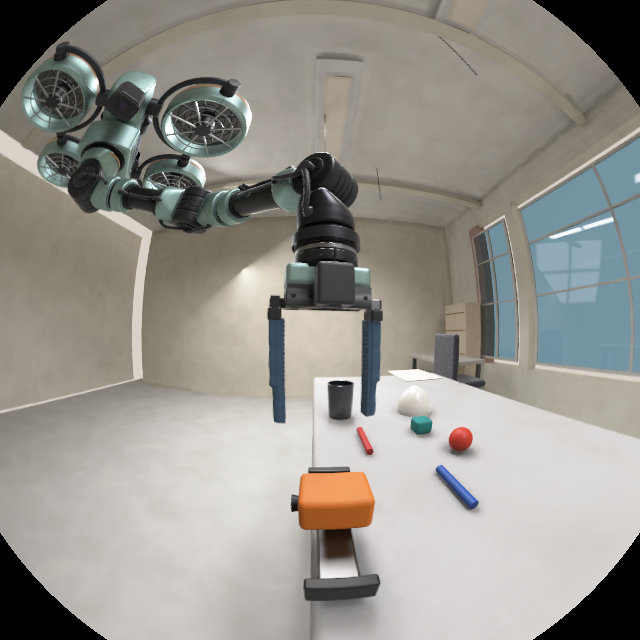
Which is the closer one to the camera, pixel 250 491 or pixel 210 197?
pixel 210 197

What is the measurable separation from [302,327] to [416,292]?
1940 millimetres

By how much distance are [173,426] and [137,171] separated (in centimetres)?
241.4

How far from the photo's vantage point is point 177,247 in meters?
3.52

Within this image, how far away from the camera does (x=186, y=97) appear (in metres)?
0.28

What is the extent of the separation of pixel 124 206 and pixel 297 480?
1730 mm

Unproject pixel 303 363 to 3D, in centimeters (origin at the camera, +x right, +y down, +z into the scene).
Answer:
(-25.1, 66.2, 347.8)

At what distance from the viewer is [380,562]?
0.16 metres

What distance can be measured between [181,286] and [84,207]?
373.5 centimetres

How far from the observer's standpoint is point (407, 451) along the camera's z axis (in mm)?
452

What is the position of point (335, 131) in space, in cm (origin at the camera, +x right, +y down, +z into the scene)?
(14.2, -172.6, 162.7)

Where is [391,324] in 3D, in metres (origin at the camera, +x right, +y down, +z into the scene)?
(1.128, 0.071, 3.537)

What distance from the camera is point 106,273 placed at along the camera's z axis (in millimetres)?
2831

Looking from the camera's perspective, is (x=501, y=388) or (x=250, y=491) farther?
(x=501, y=388)

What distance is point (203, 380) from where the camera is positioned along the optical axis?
3.42 metres

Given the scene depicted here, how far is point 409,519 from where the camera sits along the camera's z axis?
234mm

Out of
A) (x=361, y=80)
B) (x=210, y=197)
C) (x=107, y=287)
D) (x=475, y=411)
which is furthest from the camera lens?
(x=107, y=287)

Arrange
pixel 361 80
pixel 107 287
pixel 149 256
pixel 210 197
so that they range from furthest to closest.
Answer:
1. pixel 149 256
2. pixel 107 287
3. pixel 361 80
4. pixel 210 197

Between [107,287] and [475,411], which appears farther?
[107,287]

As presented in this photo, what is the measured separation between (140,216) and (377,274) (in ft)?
13.81

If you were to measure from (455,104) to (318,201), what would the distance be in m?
2.28

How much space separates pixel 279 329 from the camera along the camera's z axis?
206 mm

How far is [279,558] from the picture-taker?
2.115ft
